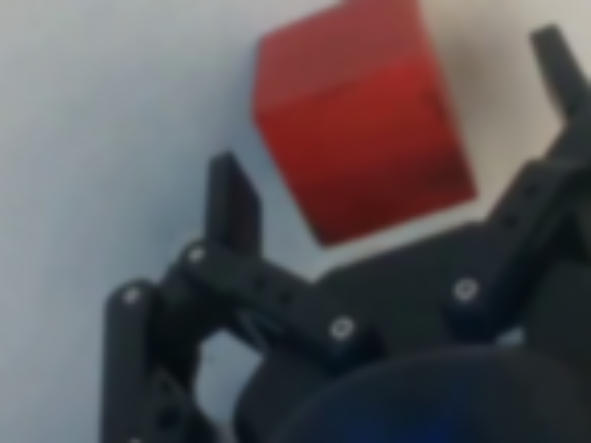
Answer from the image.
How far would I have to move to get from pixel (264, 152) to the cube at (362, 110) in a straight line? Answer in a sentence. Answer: Pixel (264, 152) and the cube at (362, 110) sit about 7.4 centimeters from each other.
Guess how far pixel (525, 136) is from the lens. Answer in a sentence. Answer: From the viewpoint of this photo, pixel (525, 136) is 28.8 centimeters away.
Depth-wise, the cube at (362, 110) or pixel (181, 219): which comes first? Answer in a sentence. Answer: In the comparison between the cube at (362, 110) and pixel (181, 219), the closer to the camera is the cube at (362, 110).
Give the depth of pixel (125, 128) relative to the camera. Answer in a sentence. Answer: The range from the camera to pixel (125, 128) is 29.2 centimeters.
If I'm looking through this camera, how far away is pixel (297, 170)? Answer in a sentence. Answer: Relative to the camera, pixel (297, 170) sits at a depth of 23.9 centimeters.
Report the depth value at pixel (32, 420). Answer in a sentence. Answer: Measured from the camera, pixel (32, 420) is 37.7 centimeters away.
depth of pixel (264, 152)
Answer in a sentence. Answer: The distance between the lens and pixel (264, 152) is 29.5 centimeters.
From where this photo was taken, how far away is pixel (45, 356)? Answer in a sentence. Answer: Measured from the camera, pixel (45, 356) is 35.5 centimeters away.
